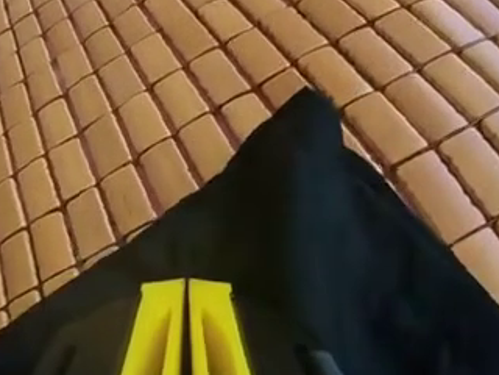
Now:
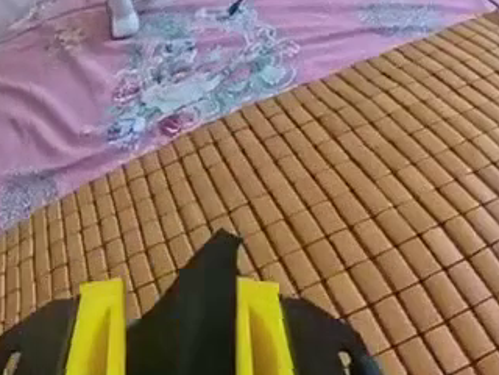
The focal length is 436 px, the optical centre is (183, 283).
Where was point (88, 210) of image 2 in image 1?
out of view
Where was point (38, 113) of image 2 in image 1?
out of view
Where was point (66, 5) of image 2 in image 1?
out of view
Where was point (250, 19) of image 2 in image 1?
out of view
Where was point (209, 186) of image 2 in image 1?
out of view
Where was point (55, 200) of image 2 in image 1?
out of view
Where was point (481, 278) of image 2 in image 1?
out of view
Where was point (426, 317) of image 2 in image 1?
out of view
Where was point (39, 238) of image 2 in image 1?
out of view
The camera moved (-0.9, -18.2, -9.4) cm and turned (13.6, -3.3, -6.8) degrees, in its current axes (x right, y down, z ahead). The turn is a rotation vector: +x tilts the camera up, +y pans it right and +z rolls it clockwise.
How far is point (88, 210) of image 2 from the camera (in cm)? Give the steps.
In image 1: out of view, so can't triangulate
Estimated depth: about 57.2 cm
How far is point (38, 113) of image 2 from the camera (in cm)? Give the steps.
In image 1: out of view, so can't triangulate
Estimated depth: about 78.9 cm
